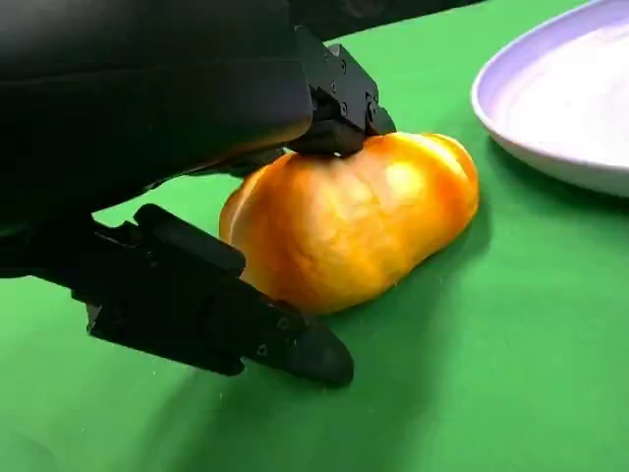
What depth does the camera see the plate at x=561, y=97 at?
=> 19.3 centimetres.
What depth does the camera see the bread roll at x=355, y=221 at?
=> 11.8 centimetres.
What depth does the camera see the spot at x=1, y=352 at?
=> 20.8 centimetres.
What depth does the camera see the spot at x=351, y=205 at?
=> 12.0 centimetres.
What depth does the camera see the spot at x=489, y=311 at?
=> 11.8 centimetres.
